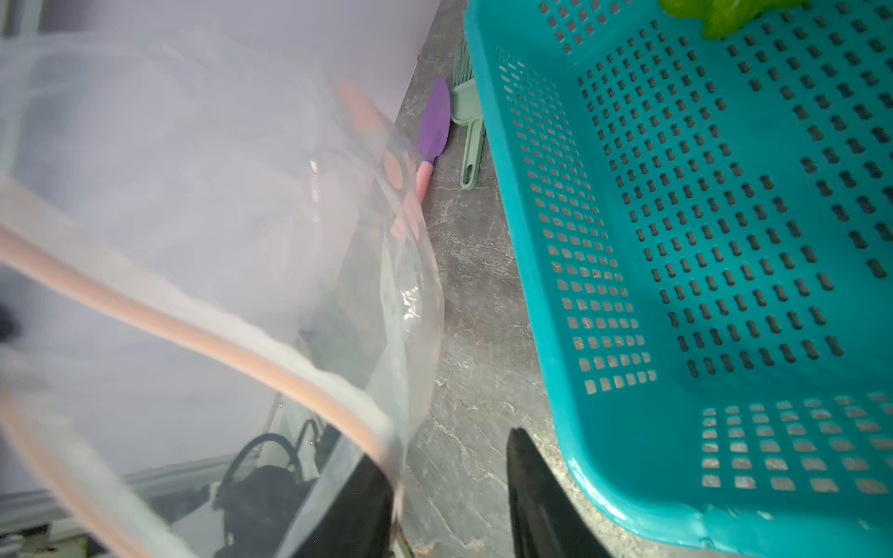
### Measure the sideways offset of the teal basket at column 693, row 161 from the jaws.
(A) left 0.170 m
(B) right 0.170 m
(B) right 0.170 m

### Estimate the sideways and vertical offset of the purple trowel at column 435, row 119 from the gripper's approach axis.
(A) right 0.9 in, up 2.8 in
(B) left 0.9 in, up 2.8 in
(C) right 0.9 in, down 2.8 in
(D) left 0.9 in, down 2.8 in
(B) left 0.9 in, up 2.8 in

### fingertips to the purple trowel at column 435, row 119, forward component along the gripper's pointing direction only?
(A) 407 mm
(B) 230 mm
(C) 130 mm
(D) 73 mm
(A) 407 mm

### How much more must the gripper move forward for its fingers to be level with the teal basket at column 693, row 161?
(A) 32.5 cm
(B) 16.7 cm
(B) 16.7 cm

